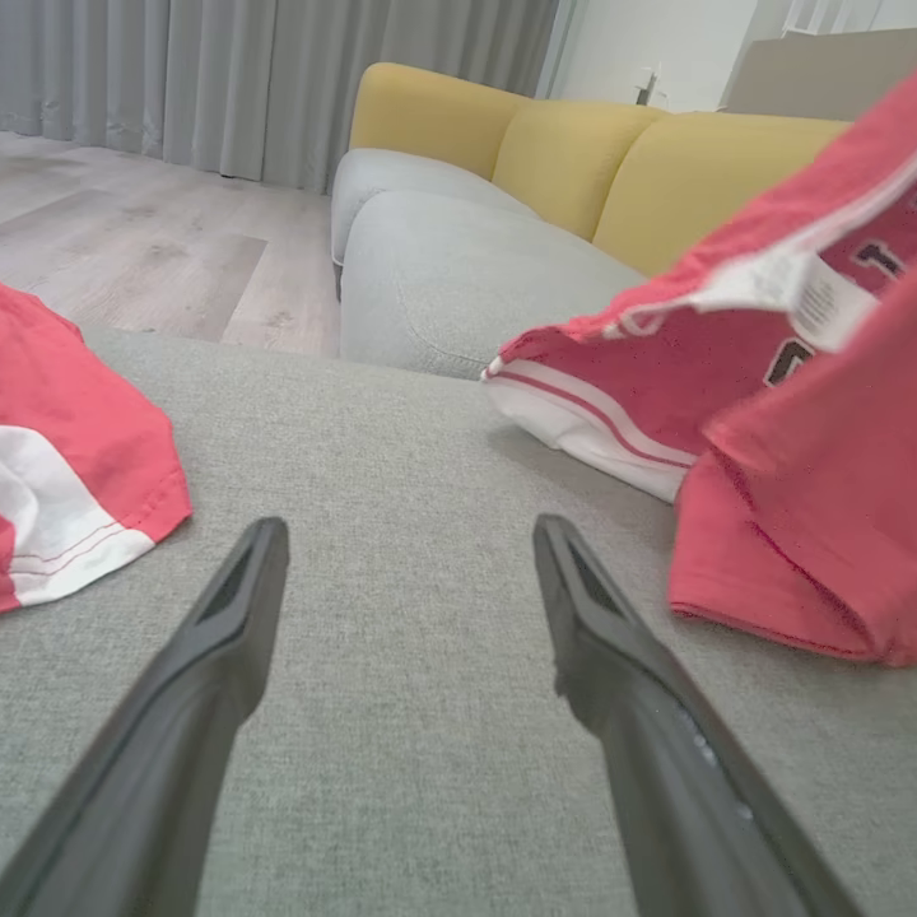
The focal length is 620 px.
How wide is the white tag at pixel (833, 303), for grasping purposes?
2.4 centimetres.
Quick one: depth of the white tag at pixel (833, 303)?
21.9 centimetres.
